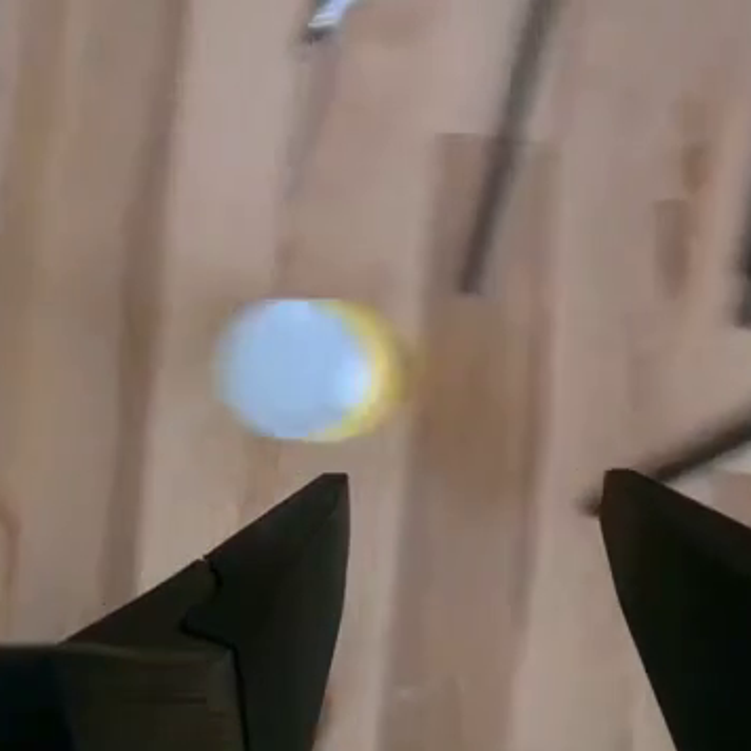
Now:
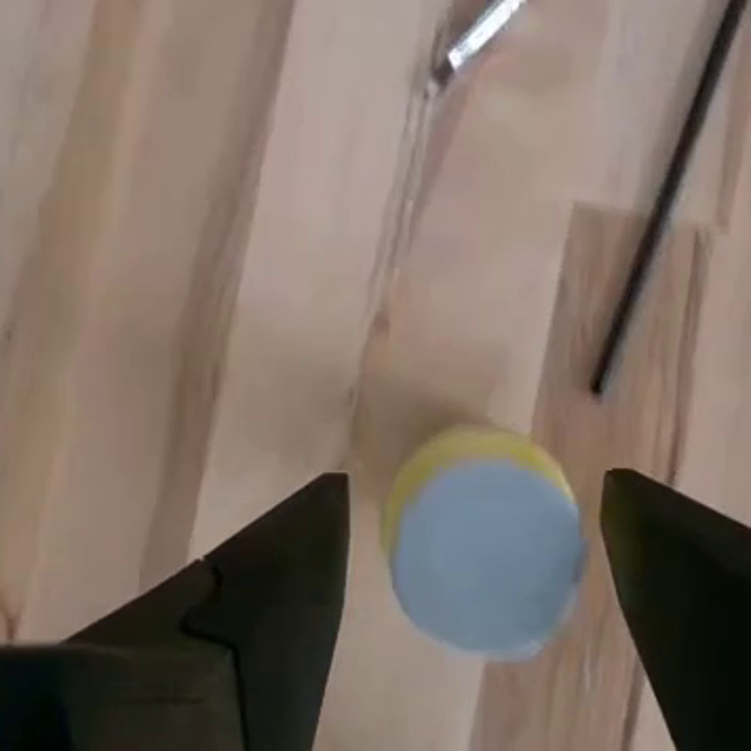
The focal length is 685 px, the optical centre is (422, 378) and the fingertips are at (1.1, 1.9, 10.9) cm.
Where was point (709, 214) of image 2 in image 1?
[554, 133]
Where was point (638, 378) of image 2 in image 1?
[504, 279]
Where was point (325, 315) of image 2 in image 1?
[239, 248]
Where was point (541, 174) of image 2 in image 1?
[406, 111]
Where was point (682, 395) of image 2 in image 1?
[544, 289]
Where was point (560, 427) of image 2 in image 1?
[441, 328]
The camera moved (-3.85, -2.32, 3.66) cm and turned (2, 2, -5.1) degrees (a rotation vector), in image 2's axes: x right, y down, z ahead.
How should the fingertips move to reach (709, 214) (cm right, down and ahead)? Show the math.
Match in image 1: (554, 133)
Lens distortion: small
Corrected for the turn = (554, 133) rotated by (-2, -2, 5.1) degrees = (548, 172)
Shift in x = 548 - 709 = -161 px
Pixels from centre = 548 - 422 = 126 px
Depth = (focal length * move right - pixels from centre * move ahead) / shift = (685 * (-3.85) - 126 * 3.66) / (-161) = (-2637.25 - 461.16) / (-161) = -3098.41 / (-161) = 19.2 cm
Right of the camera = (x - centre x) * depth / focal length = (709 - 422) * 19.2 / 685 = 8.0 cm
Down from the camera = (y - centre y) * depth / focal length = (214 - 378) * 19.2 / 685 = -4.6 cm
From the fingertips = (right, down, depth) - fingertips = (8.0, -4.6, 19.2) - (1.1, 1.9, 10.9) = (6.9, -6.5, 8.3) cm
Between the fingers? no
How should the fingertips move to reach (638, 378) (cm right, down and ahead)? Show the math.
Match in image 1: (504, 279)
Lens distortion: small
Corrected for the turn = (504, 279) rotated by (-2, -2, 5.1) degrees = (487, 310)
Shift in x = 487 - 638 = -151 px
Pixels from centre = 487 - 422 = 65 px
Depth = (focal length * move right - pixels from centre * move ahead) / shift = (685 * (-3.85) - 65 * 3.66) / (-151) = (-2637.25 - 237.9) / (-151) = -2875.15 / (-151) = 19.0 cm
Right of the camera = (x - centre x) * depth / focal length = (638 - 422) * 19.0 / 685 = 6.0 cm
Down from the camera = (y - centre y) * depth / focal length = (378 - 378) * 19.0 / 685 = 0.0 cm
From the fingertips = (right, down, depth) - fingertips = (6.0, 0.0, 19.0) - (1.1, 1.9, 10.9) = (4.9, -1.9, 8.1) cm
Between the fingers? no
